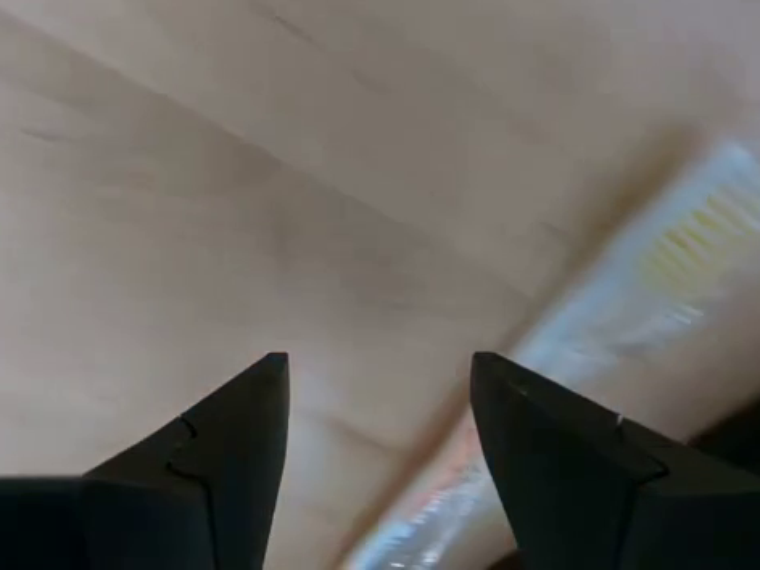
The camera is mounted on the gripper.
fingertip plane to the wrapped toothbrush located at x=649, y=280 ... 0.014 metres
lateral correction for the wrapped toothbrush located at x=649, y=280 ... 0.062 metres to the right
